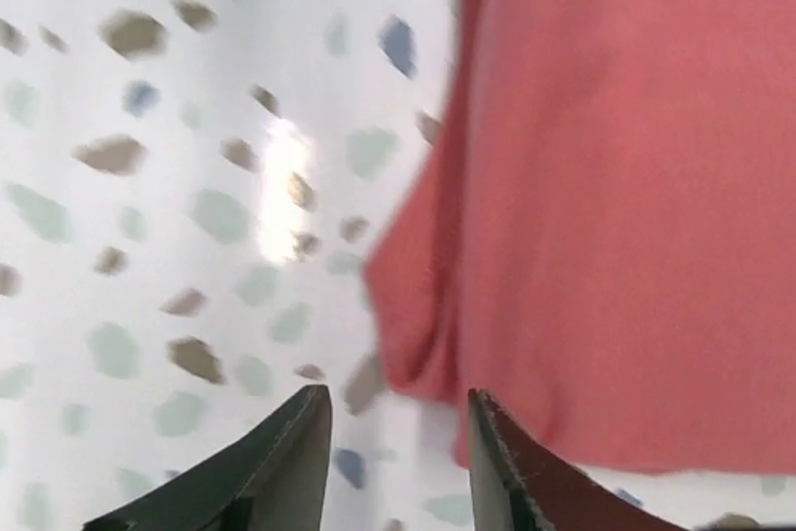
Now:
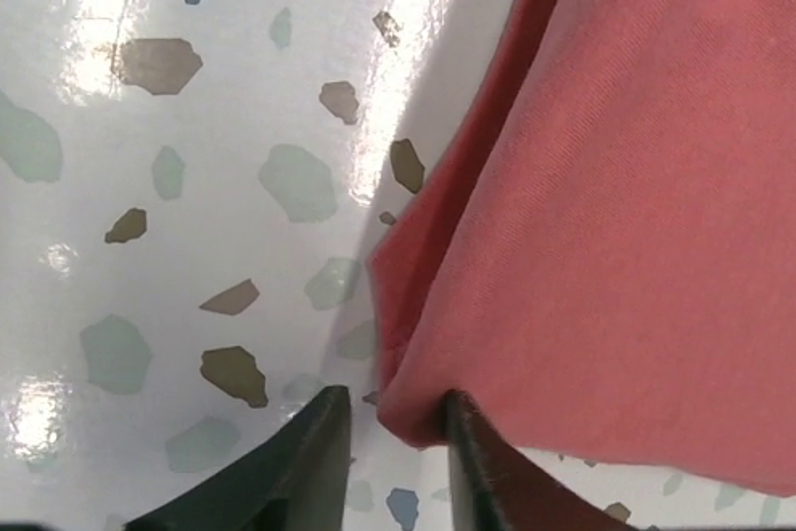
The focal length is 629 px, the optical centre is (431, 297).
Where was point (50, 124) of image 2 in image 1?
[58, 202]
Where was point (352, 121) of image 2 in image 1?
[251, 167]
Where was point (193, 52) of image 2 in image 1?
[138, 142]
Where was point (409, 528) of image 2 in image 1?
[355, 486]
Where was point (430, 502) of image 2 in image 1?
[370, 463]
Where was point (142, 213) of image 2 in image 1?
[118, 250]
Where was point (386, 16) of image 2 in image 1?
[264, 92]
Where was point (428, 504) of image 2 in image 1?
[369, 465]
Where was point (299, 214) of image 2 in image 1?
[223, 238]
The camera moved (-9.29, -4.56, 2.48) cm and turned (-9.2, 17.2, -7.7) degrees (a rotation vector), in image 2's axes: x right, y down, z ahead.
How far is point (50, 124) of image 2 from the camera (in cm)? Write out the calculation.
Same point in image 1: (58, 202)
Lens distortion: small
Corrected for the turn = (58, 202) rotated by (9.2, -17.2, 7.7) degrees = (-265, -33)
Shift in x = -265 − 50 = -315 px
Pixels from centre = -265 − 431 = -696 px
Depth = (focal length × move right − pixels from centre × move ahead) ÷ shift = (629 × (-9.29) − (-696) × 2.48) ÷ (-315) = (-5843.41 − (-1726.08)) ÷ (-315) = -4117.33 ÷ (-315) = 13.1 cm
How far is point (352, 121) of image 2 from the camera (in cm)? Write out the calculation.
Same point in image 1: (251, 167)
Lens distortion: small
Corrected for the turn = (251, 167) rotated by (9.2, -17.2, 7.7) degrees = (34, -15)
Shift in x = 34 − 352 = -318 px
Pixels from centre = 34 − 431 = -397 px
Depth = (focal length × move right − pixels from centre × move ahead) ÷ shift = (629 × (-9.29) − (-397) × 2.48) ÷ (-318) = (-5843.41 − (-984.56)) ÷ (-318) = -4858.85 ÷ (-318) = 15.3 cm
